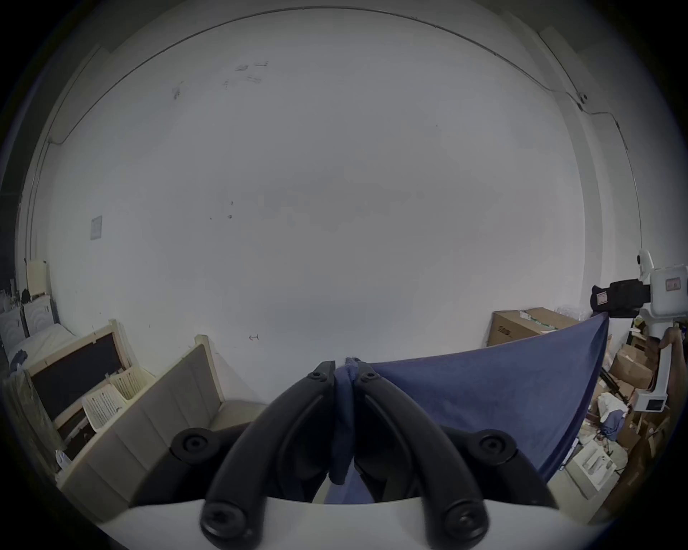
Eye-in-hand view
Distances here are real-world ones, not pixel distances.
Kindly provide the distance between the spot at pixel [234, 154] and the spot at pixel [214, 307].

around 70.7 cm

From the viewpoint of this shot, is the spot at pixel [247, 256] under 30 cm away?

no

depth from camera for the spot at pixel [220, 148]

around 71.1 cm

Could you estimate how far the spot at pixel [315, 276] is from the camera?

around 82.4 cm

